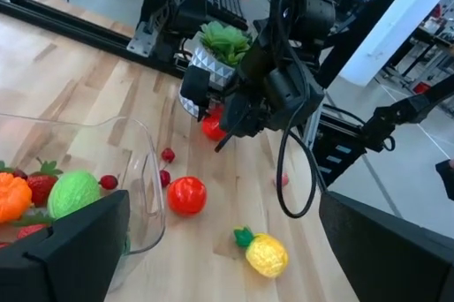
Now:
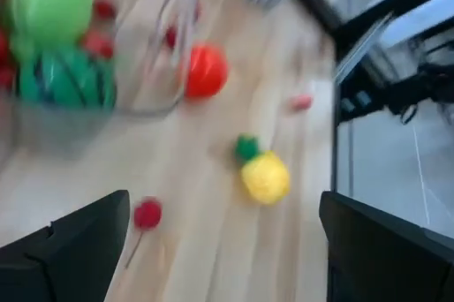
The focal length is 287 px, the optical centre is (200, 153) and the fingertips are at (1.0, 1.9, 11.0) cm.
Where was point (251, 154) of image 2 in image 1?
[248, 241]
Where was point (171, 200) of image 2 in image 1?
[195, 301]
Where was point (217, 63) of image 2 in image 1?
[196, 187]
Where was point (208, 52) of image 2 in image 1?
[187, 182]
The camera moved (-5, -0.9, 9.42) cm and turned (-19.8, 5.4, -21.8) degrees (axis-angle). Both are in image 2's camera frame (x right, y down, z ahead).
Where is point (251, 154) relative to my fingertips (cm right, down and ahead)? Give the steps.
Match in image 1: (248, 241)
Lens distortion: small
Without the rotation = (248, 241) rotated by (19.8, -5.4, 21.8) degrees = (203, 147)
Parallax in x = 203 - 251 = -48 px
Pixels from centre = 203 - 200 = 3 px
Depth = (focal length · move right - pixels from centre · move ahead) / parallax = (287 · (-5) - 3 · 9.42) / (-48) = (-1435 - 28.26) / (-48) = -1463.26 / (-48) = 30.5 cm
Right of the camera = (x - centre x) · depth / focal length = (251 - 200) · 30.5 / 287 = 5.4 cm
Down from the camera = (y - centre y) · depth / focal length = (154 - 153) · 30.5 / 287 = 0.1 cm
From the fingertips = (right, down, depth) - fingertips = (5.4, 0.1, 30.5) - (1.0, 1.9, 11.0) = (4.4, -1.8, 19.5) cm
Is that point where the fingertips would close? no
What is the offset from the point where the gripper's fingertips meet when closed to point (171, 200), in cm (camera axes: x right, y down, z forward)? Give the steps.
Match in image 1: (195, 301)
Lens distortion: small
Without the rotation = (195, 301) rotated by (19.8, -5.4, 21.8) degrees = (138, 178)
Parallax in x = 138 - 171 = -33 px
Pixels from centre = 138 - 200 = -62 px
Depth = (focal length · move right - pixels from centre · move ahead) / parallax = (287 · (-5) - (-62) · 9.42) / (-33) = (-1435 - (-584.04)) / (-33) = -850.96 / (-33) = 25.8 cm
Right of the camera = (x - centre x) · depth / focal length = (171 - 200) · 25.8 / 287 = -2.6 cm
Down from the camera = (y - centre y) · depth / focal length = (200 - 153) · 25.8 / 287 = 4.2 cm
From the fingertips = (right, down, depth) - fingertips = (-2.6, 4.2, 25.8) - (1.0, 1.9, 11.0) = (-3.6, 2.3, 14.8) cm
Is that point where the fingertips would close? no
